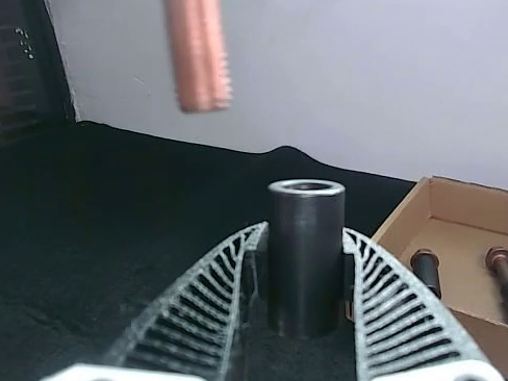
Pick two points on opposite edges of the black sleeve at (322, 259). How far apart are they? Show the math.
Physical size ≈ 2.2 cm
Opposite edges: (268, 259), (352, 259)
Size in the image = 352 − 268 = 84 px
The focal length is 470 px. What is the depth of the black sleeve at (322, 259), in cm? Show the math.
Depth = focal length × physical size / size in the image = 470 × 2.2 / 84 = 12.3 cm
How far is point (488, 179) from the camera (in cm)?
45.8
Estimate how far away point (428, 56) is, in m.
0.446
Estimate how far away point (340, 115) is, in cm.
51.3
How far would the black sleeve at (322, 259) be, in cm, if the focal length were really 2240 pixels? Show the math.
Depth = focal length × physical size / size in the image = 2240 × 2.2 / 84 = 58.7 cm
